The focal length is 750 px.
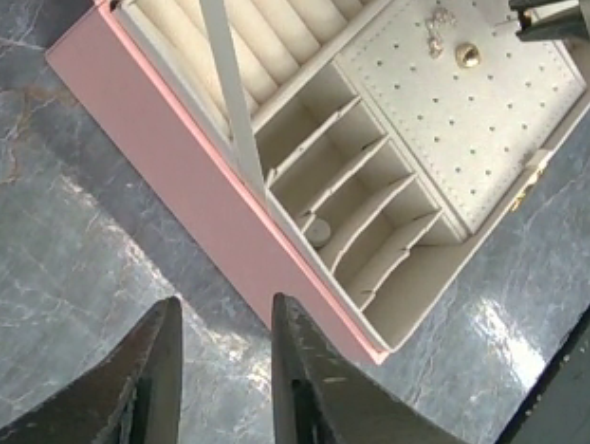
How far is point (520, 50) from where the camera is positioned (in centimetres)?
34.4

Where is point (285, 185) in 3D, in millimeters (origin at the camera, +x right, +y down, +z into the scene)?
(-4, -14, 292)

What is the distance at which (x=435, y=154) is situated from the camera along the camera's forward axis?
31.3 centimetres

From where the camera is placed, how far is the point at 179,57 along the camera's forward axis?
0.261 metres

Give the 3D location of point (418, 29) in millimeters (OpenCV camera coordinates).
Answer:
(51, -80, 315)

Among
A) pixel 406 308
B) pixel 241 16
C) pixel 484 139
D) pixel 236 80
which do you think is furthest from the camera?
pixel 484 139

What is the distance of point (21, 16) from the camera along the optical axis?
0.301 metres

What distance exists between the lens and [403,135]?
305mm

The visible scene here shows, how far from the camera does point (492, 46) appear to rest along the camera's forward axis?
0.335 metres

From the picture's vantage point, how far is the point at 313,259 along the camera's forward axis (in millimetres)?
274

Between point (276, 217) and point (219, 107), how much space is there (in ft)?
0.148

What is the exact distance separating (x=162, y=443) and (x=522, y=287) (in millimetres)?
369

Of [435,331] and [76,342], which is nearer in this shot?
[76,342]

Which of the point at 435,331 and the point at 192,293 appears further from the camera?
the point at 435,331

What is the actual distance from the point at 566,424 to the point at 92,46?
0.363 metres

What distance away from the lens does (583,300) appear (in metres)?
0.480

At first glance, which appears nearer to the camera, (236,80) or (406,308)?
(236,80)

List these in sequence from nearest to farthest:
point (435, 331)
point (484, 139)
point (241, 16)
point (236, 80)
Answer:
point (236, 80) < point (241, 16) < point (484, 139) < point (435, 331)

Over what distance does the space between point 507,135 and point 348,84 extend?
86mm

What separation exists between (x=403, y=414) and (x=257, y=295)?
243mm

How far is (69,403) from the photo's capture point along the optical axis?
0.092 metres

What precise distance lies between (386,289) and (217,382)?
90 millimetres

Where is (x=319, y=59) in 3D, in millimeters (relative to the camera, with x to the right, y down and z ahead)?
(9, -62, 286)
